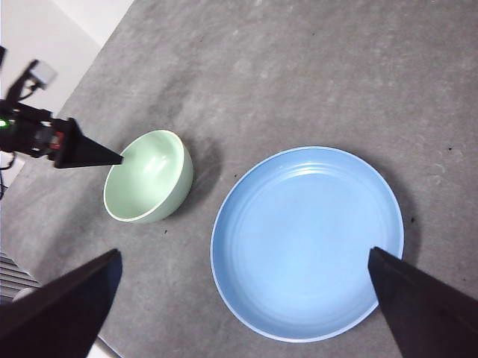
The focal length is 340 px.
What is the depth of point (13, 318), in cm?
7.7
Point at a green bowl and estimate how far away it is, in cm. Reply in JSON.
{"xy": [148, 186], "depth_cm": 50.8}
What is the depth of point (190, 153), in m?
0.505
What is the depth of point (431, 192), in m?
0.319
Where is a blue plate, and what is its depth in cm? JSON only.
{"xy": [301, 220], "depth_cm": 36.9}
